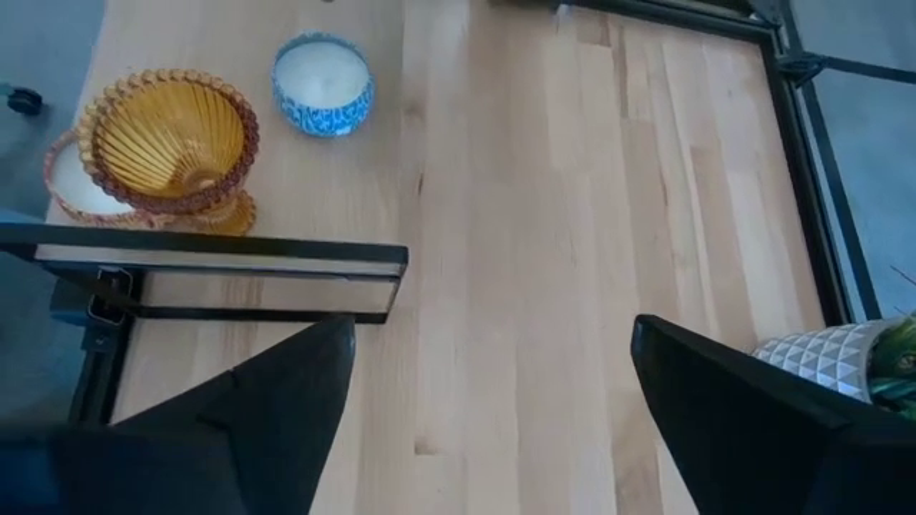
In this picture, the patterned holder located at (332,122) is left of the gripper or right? I'd say left.
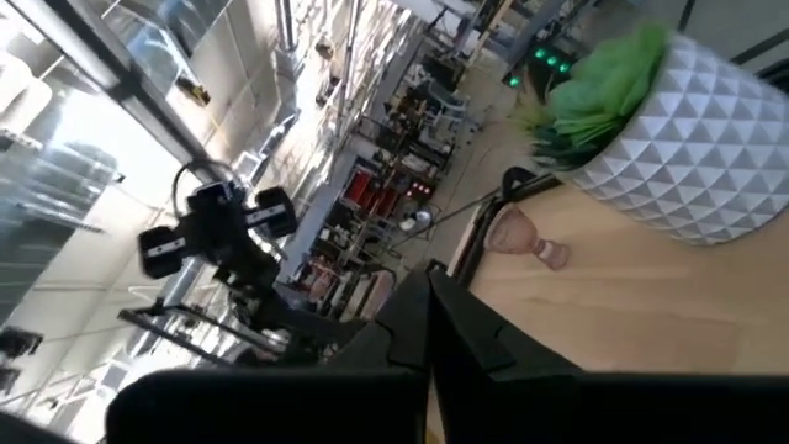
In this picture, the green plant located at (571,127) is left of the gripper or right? I'd say right.
